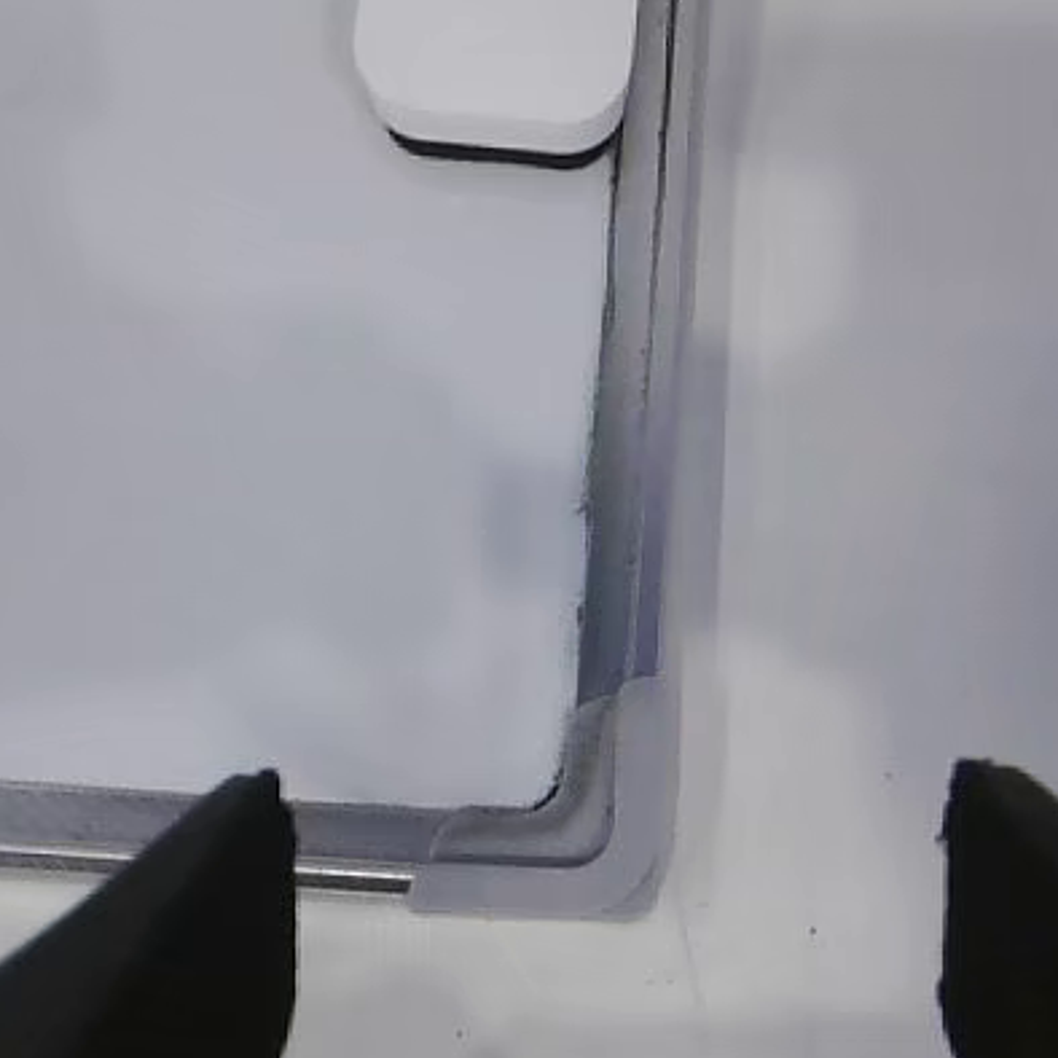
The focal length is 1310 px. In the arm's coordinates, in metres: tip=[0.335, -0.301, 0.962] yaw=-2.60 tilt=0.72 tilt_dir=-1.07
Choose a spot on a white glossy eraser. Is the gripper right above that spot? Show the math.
White glossy eraser: at (471, 63)
Spot straight below the gripper: (577, 913)
Offset right in the picture ≈ -0.023 m
Offset up in the picture ≈ 0.181 m
Picture right, in the arm's axes = (cos(yaw), sin(yaw)) = (cos(-2.60), sin(-2.60)) = (-0.857, -0.516)
Picture up, in the arm's axes = (-sin(yaw), cos(yaw)) = (0.516, -0.857)
Move = offset right × picture right + offset up × picture up = -0.023 × (-0.857, -0.516) + 0.181 × (0.516, -0.857) = (0.113, -0.143) m
New position = tip + move = (0.335, -0.301) + (0.113, -0.143) = (0.448, -0.444) m
Length of the move = √(0.113² + (-0.143)²) = 0.182 m
Lined up (within 0.02 m)? 0.182 ≥ 0.02, so no
